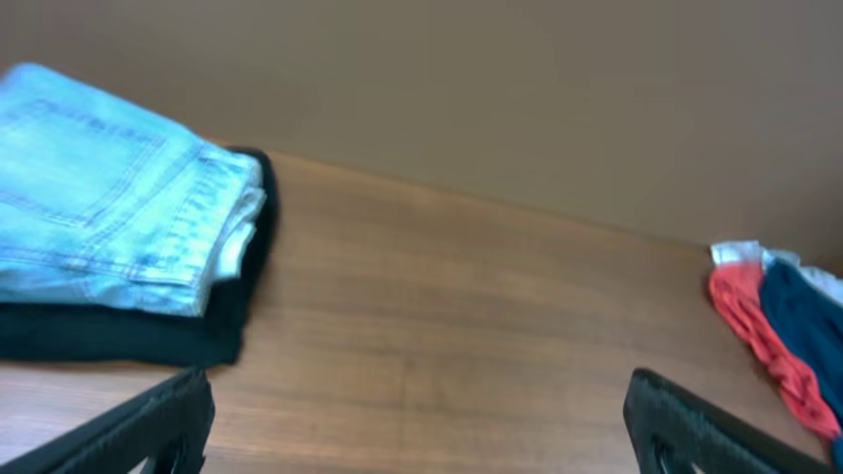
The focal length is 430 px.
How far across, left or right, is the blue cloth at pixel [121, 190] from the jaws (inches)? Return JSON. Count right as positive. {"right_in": -10.3}
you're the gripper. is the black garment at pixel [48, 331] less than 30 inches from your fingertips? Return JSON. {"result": true}
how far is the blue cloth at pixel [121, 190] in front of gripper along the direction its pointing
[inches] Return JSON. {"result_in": 11.0}
